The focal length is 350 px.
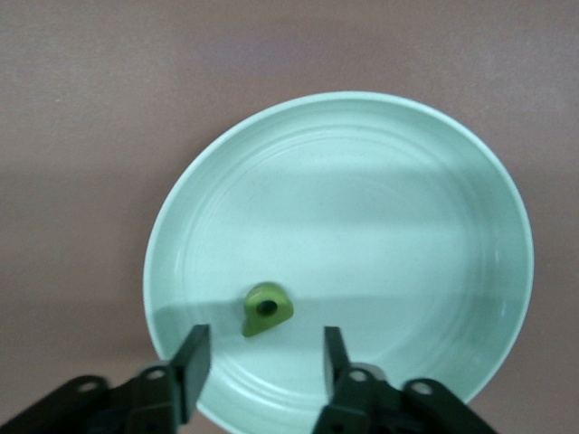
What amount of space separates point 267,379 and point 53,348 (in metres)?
0.125

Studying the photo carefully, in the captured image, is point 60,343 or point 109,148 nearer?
point 109,148

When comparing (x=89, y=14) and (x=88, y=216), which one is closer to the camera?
(x=89, y=14)

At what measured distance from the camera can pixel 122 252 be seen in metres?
0.190

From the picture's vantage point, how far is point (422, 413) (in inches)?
3.81

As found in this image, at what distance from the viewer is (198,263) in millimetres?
186

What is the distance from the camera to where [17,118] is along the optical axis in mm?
171

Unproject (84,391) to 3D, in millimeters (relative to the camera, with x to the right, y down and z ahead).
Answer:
(-62, 52, 104)

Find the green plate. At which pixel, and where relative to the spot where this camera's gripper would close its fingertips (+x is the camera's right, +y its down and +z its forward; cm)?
(380, 227), offset (6.0, -5.5, 2.9)

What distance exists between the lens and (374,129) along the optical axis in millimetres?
173

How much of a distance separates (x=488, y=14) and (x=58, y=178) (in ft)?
0.770

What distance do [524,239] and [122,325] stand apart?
22.3 centimetres

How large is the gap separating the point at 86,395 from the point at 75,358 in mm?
123

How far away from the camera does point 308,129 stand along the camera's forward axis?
171mm

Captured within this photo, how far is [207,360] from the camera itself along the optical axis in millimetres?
155

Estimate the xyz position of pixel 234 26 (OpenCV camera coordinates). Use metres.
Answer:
(-0.028, -0.093, 0.169)

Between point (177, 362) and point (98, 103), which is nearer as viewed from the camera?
point (177, 362)

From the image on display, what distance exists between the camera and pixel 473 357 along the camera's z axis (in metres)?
0.199
